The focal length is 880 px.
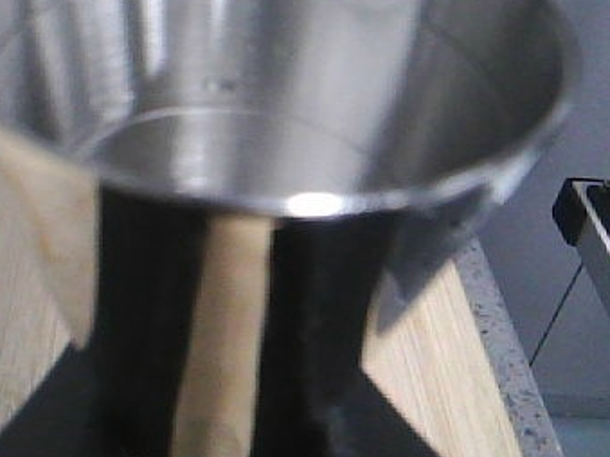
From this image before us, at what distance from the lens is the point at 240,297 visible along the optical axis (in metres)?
0.067

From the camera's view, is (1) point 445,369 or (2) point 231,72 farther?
(1) point 445,369

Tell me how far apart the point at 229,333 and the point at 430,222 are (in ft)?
0.058

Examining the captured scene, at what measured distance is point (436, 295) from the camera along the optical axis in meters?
0.268

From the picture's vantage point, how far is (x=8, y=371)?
221mm

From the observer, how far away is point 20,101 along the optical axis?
102mm

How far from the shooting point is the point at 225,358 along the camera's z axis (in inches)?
2.85

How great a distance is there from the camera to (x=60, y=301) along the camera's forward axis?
0.271ft

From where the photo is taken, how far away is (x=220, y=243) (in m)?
0.063

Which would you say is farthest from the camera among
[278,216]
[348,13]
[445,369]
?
[445,369]

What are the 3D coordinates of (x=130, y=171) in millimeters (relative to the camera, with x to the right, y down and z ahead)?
(-26, -8, 129)

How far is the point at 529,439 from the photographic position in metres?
0.259

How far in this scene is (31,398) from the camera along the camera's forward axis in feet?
0.274

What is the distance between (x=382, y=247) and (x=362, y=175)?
65 millimetres

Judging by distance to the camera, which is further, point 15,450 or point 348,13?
point 348,13

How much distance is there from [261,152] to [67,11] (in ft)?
0.131

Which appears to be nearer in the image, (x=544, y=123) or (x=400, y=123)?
(x=544, y=123)

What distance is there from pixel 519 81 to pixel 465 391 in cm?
15.5

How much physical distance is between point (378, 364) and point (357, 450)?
16.4 centimetres

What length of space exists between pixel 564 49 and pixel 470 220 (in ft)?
0.091

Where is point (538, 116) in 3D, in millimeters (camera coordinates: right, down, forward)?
(24, -12, 94)

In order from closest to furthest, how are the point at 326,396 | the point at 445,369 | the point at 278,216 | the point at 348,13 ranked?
the point at 278,216 → the point at 326,396 → the point at 348,13 → the point at 445,369

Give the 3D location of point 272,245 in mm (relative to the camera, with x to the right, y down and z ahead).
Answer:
(-2, 1, 63)
